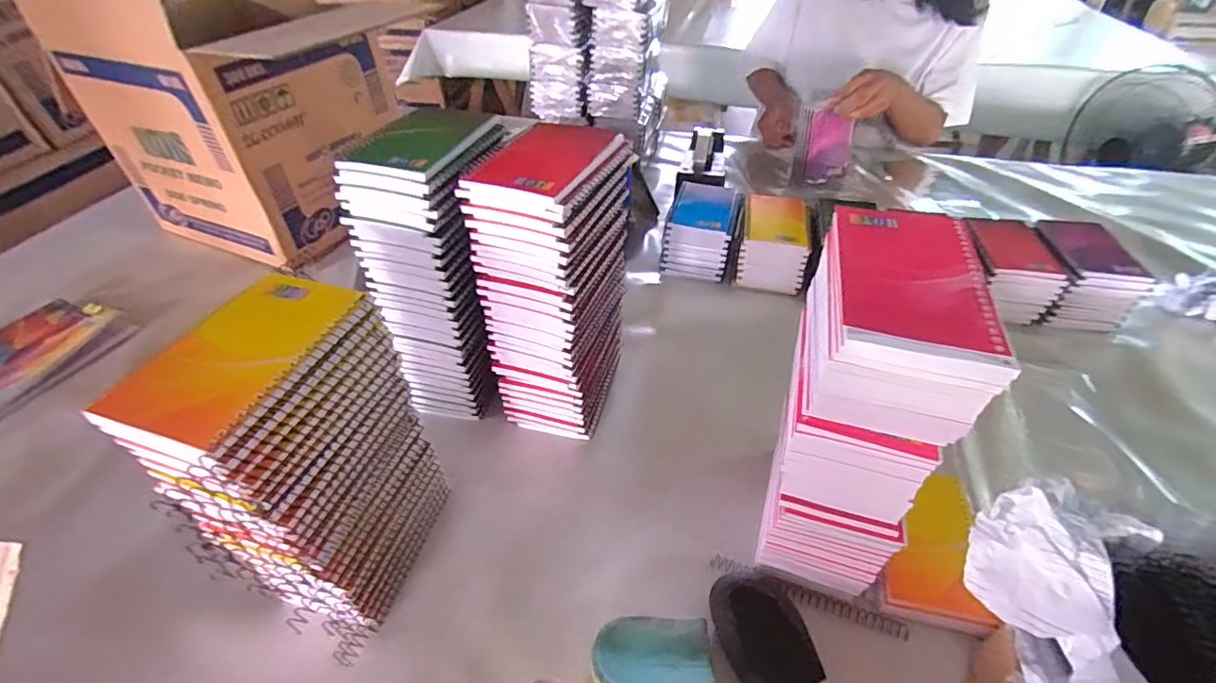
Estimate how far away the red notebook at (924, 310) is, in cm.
31.4
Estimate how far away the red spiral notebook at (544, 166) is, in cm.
44.3
